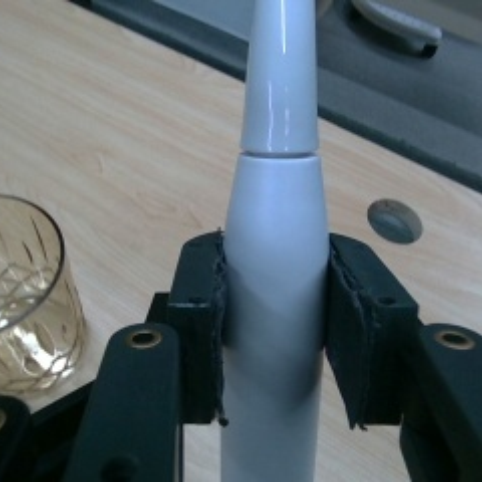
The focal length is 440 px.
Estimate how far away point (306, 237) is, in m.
0.089
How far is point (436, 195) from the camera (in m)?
0.402
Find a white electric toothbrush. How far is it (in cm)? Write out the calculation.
Location: (278, 235)
Opposite edges: (225, 240), (328, 241)
Size in pixels = √((328 - 225)² + (241 - 240)²) = 103 px
Physical size ≈ 2.2 cm
Depth = focal length · physical size / size in pixels = 440 · 2.2 / 103 = 9.4 cm
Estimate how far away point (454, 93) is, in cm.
158.2
